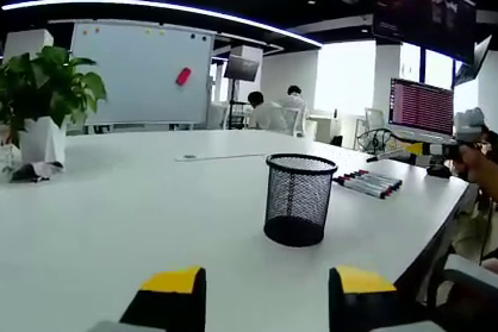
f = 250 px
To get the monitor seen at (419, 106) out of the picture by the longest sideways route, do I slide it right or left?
left
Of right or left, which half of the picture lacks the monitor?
left
